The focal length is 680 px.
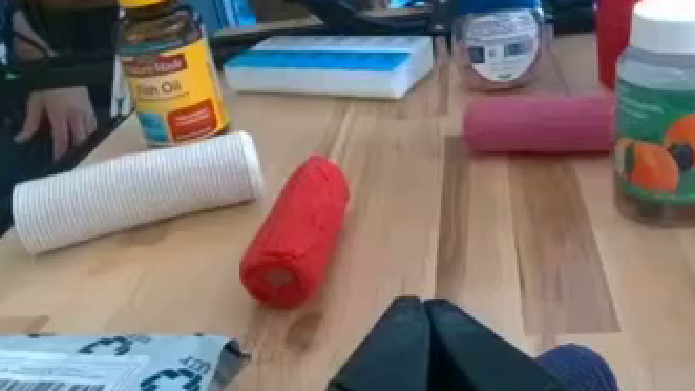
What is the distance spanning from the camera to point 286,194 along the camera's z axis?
0.396 meters

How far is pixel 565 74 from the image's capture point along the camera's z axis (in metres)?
0.587

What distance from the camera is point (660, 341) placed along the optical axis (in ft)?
0.974

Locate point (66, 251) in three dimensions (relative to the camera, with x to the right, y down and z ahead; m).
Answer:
(-0.188, 0.037, 0.459)

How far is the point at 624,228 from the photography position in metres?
0.375

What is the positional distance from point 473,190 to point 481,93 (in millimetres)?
168

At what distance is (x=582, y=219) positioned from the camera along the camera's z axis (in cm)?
39.0

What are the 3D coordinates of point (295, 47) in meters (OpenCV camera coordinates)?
(-0.051, -0.147, 0.681)

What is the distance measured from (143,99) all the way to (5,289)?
192 millimetres

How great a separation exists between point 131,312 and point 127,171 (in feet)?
0.355

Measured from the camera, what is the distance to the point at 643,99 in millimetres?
350

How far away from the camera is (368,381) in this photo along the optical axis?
0.245 ft

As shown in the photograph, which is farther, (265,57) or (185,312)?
(265,57)

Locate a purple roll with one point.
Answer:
(584, 379)

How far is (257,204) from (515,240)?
0.181 m

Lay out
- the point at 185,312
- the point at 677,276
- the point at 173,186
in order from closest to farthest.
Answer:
the point at 677,276, the point at 185,312, the point at 173,186

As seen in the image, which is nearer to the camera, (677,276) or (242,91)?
(677,276)

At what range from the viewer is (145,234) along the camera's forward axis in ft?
1.510
